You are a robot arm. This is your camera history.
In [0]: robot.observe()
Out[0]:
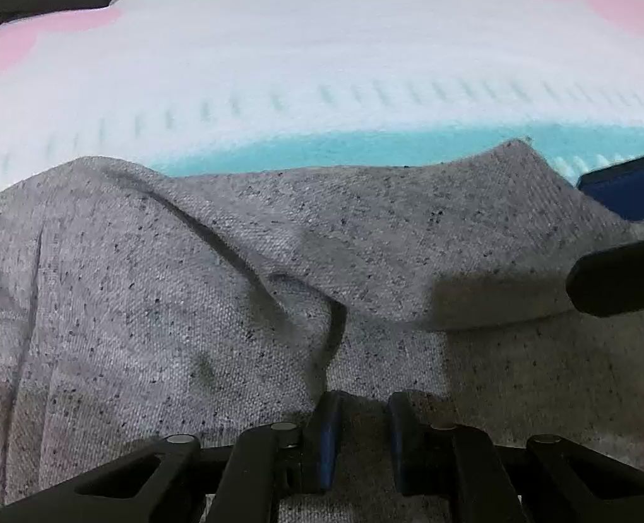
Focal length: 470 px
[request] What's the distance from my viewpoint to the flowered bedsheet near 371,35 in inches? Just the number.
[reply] 11.7
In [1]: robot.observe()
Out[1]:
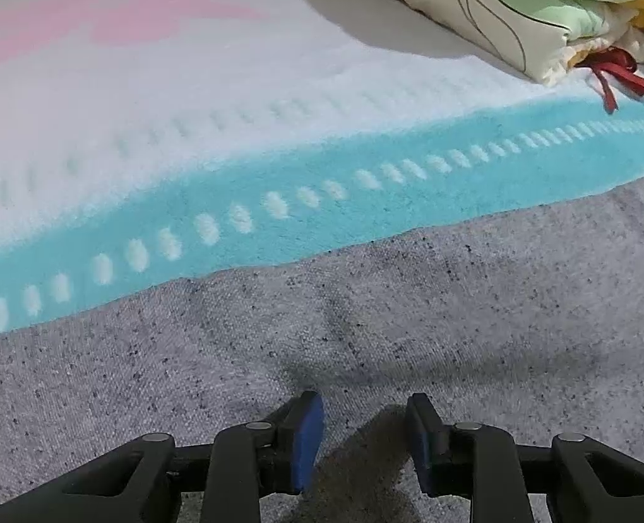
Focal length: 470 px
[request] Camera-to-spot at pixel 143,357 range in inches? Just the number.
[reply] 5.7
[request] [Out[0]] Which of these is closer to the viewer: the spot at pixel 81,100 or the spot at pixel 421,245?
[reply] spot at pixel 421,245
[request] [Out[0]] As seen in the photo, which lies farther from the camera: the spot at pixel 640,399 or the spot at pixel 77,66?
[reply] spot at pixel 77,66
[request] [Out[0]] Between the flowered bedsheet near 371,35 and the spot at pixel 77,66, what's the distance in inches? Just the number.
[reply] 8.1
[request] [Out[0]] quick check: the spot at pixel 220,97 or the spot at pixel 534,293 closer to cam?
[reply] spot at pixel 534,293
